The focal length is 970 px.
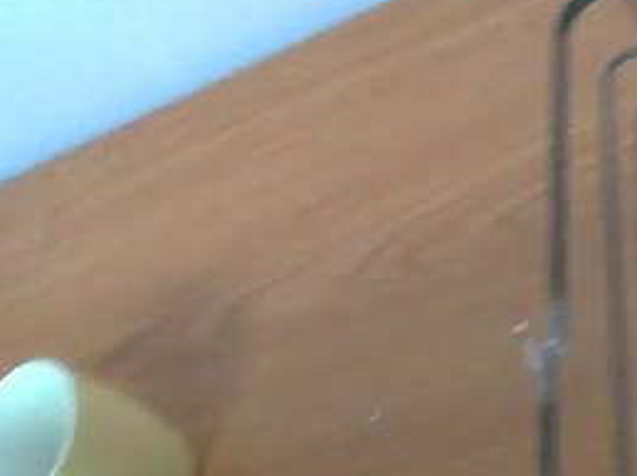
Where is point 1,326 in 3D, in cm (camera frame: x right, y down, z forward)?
(-23.2, 6.7, 74.0)

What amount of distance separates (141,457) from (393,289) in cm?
16.2

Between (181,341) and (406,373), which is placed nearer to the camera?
(406,373)

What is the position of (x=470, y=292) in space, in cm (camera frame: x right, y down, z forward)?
(8.0, 2.9, 50.2)

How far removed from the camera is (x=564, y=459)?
428mm

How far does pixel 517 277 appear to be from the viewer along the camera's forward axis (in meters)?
0.489

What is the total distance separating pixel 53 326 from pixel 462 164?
0.327m

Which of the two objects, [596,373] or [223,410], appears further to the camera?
[223,410]

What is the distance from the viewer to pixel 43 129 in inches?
30.93

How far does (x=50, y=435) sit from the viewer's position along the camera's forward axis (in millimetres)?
533

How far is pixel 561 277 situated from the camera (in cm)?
47.1

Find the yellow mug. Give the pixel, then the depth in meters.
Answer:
(87, 447), 0.485 meters

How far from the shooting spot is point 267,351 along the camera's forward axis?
22.40 inches

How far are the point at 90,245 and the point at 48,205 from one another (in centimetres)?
7.6

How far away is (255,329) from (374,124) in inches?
5.68

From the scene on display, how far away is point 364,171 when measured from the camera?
587mm

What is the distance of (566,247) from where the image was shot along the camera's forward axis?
0.478 meters

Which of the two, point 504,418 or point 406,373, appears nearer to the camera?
point 504,418
